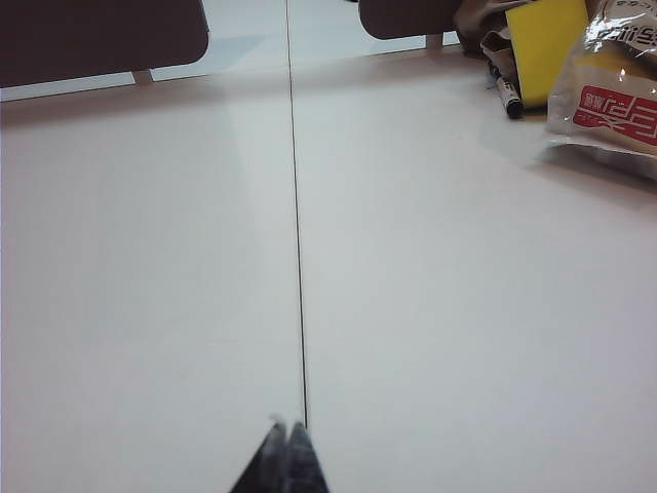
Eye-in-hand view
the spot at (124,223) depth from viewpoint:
37 cm
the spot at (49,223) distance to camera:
38 cm
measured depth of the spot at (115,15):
58 cm
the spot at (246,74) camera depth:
64 cm
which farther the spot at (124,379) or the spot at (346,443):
the spot at (124,379)
